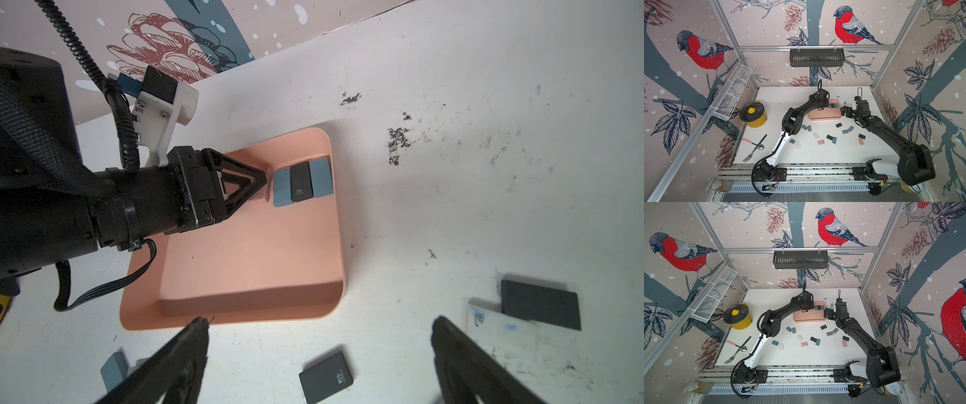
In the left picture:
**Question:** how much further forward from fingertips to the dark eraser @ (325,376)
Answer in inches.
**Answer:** 2.1 in.

